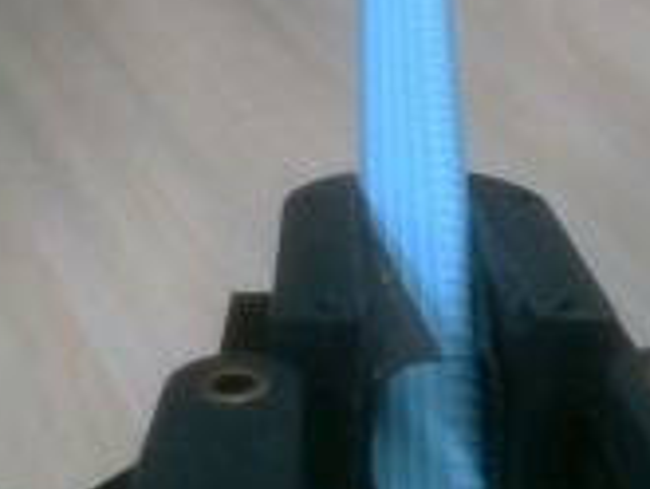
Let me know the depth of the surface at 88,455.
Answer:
about 153 mm
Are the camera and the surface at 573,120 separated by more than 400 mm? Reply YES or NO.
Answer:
NO
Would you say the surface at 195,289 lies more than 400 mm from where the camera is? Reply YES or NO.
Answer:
NO
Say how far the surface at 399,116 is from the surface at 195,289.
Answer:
about 94 mm
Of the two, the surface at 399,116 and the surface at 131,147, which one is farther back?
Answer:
the surface at 131,147
